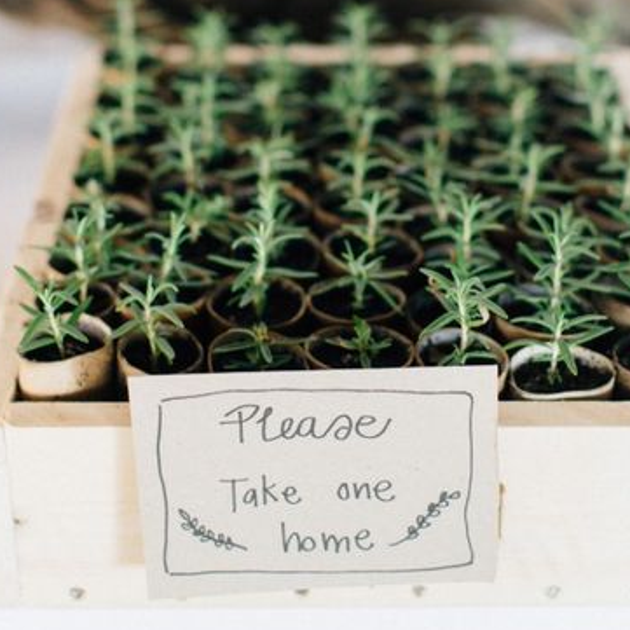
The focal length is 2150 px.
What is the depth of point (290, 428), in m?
0.891
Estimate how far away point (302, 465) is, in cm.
89.6
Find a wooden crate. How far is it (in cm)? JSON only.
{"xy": [555, 459], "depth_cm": 90.3}
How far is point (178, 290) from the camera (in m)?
0.986
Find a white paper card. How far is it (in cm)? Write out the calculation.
Location: (316, 479)
Edge pixels: (138, 482), (494, 472)
Size in the image = √((494 − 138)² + (482 − 472)²) = 356 px
True size ≈ 14.9 cm
Distance from the camera = focal length × true size ÷ size in the image = 2150 × 14.9 ÷ 356 = 90.0 cm
